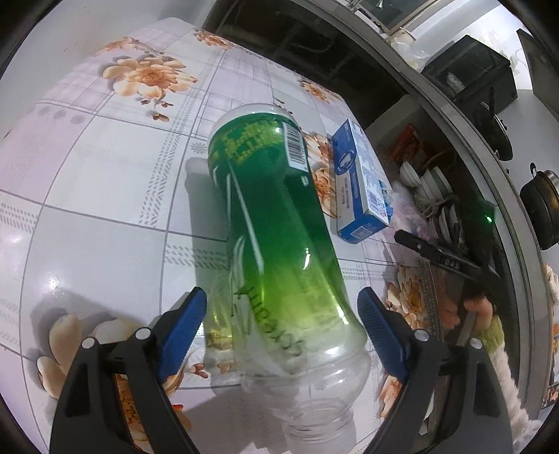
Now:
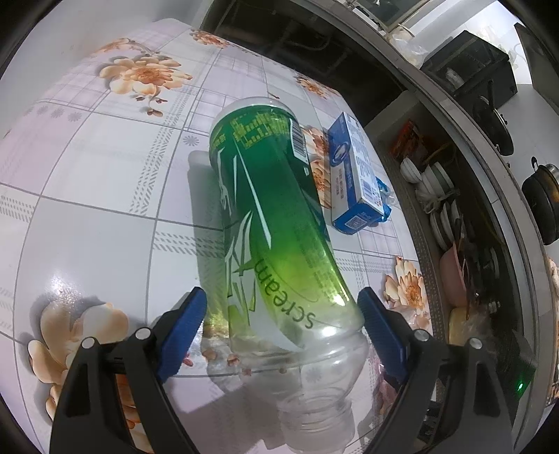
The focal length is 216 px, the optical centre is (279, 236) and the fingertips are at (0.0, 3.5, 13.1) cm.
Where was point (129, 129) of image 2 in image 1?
[135, 134]
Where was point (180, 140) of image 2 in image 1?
[188, 147]
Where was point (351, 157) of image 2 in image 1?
[357, 167]
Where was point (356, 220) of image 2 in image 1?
[362, 231]
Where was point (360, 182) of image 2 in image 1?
[366, 193]
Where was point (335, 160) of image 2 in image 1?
[340, 168]
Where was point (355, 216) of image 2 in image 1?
[360, 227]
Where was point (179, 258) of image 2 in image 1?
[190, 272]
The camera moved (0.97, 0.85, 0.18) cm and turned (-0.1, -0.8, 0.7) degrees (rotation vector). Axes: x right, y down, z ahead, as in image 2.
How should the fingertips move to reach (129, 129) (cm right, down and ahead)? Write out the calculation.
Match in image 1: (135, 134)
Lens distortion: too large to triangulate
Depth by eye ≈ 13.5 cm
Right of the camera ≈ -12.9 cm
Down from the camera ≈ -9.2 cm
Offset = (right, down, depth) - fingertips = (-12.9, -9.2, 13.5) - (0.0, 3.5, 13.1) = (-12.9, -12.7, 0.4) cm
If I closed now, would that point be between the fingertips? no
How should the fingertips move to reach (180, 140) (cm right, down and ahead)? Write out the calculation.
Match in image 1: (188, 147)
Lens distortion: too large to triangulate
Depth by eye ≈ 16.0 cm
Right of the camera ≈ -8.6 cm
Down from the camera ≈ -8.4 cm
Offset = (right, down, depth) - fingertips = (-8.6, -8.4, 16.0) - (0.0, 3.5, 13.1) = (-8.6, -11.9, 2.9) cm
If I closed now, would that point be between the fingertips? no
